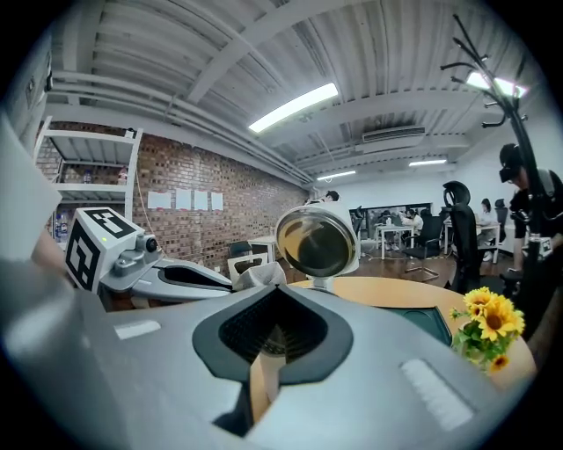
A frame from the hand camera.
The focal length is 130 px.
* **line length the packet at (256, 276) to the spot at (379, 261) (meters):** 3.396
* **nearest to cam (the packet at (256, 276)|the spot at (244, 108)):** packet at (256, 276)
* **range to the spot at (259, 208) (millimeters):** 2956
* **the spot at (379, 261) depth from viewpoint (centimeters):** 251.8
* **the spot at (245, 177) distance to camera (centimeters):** 267.3
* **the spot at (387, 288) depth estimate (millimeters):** 451
